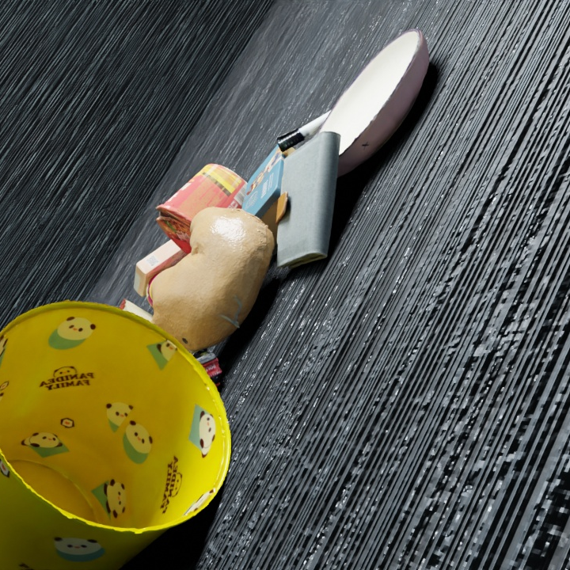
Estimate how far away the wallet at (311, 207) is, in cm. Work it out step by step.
Opposite edges: (314, 135), (298, 265)
Actual size ≈ 13.9 cm
Size in pixels = √((314 - 298)² + (265 - 135)²) = 131 px
Focal length ≈ 730 px
Depth = focal length × actual size / size in pixels = 730 × 13.9 / 131 = 77.5 cm
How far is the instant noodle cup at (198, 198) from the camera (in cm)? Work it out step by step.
Opposite edges: (167, 235), (235, 172)
Actual size ≈ 13.9 cm
Size in pixels = √((235 - 167)² + (235 - 172)²) = 93 px
Depth = focal length × actual size / size in pixels = 730 × 13.9 / 93 = 109.1 cm
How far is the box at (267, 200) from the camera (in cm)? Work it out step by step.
Opposite edges: (292, 148), (275, 248)
Actual size ≈ 13.0 cm
Size in pixels = √((292 - 275)² + (248 - 148)²) = 101 px
Depth = focal length × actual size / size in pixels = 730 × 13.0 / 101 = 94.0 cm
